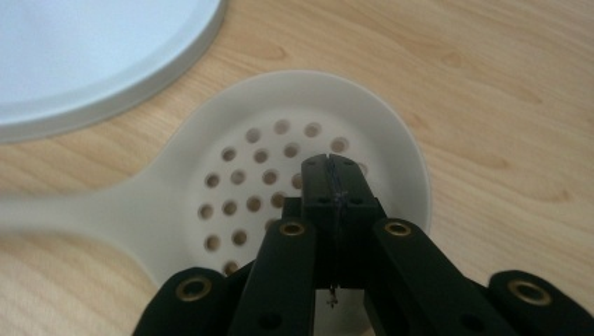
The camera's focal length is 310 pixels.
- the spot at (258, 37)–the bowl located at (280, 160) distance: 0.088 m
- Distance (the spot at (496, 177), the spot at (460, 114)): 0.040 m
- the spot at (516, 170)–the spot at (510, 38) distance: 0.107 m
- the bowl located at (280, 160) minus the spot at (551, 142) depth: -0.040 m
